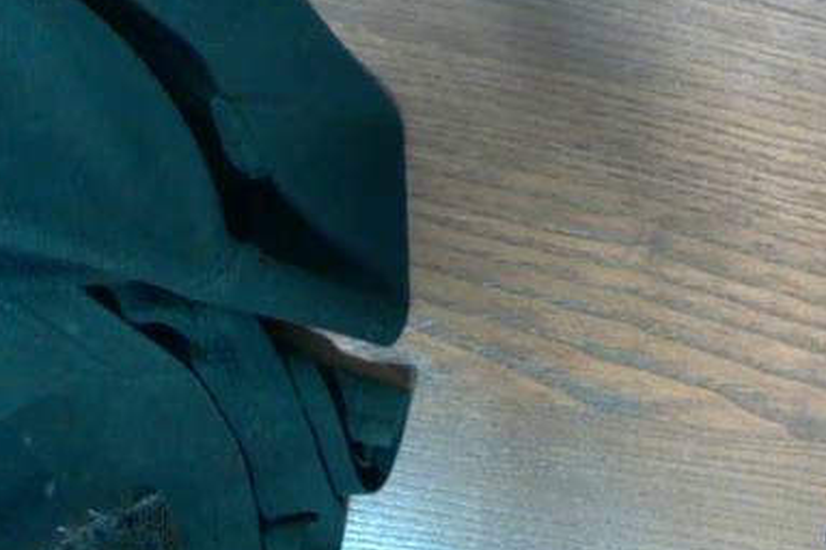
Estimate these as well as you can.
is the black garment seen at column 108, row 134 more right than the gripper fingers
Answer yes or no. no
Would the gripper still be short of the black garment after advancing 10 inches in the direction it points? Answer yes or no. no
